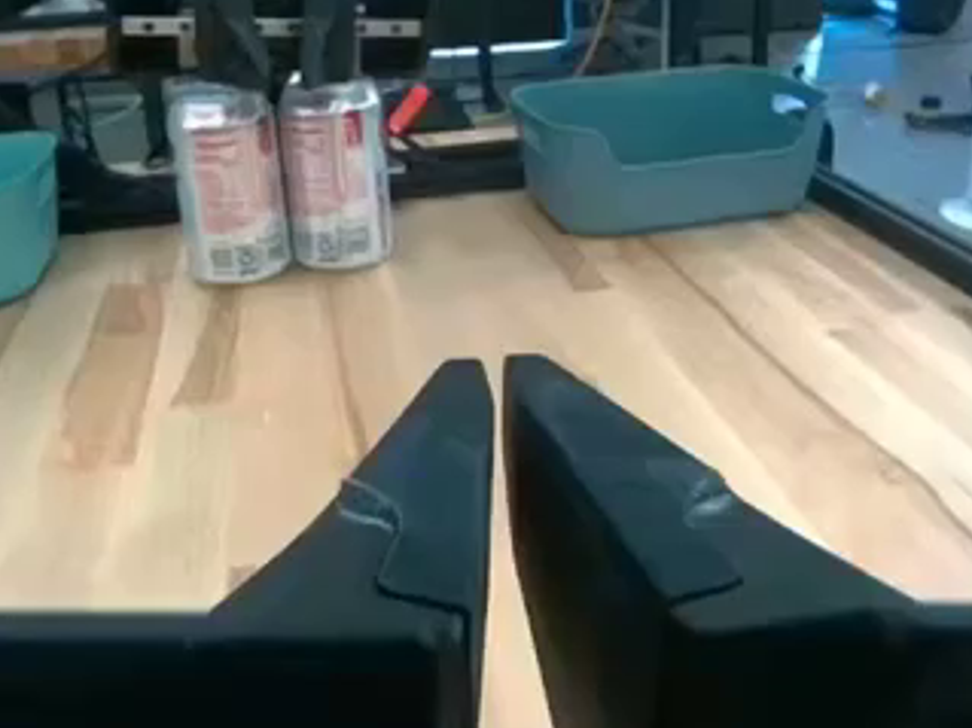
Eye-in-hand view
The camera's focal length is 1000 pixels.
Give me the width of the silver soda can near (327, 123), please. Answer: 60 millimetres
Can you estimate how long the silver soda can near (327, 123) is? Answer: Roughly 114 millimetres.
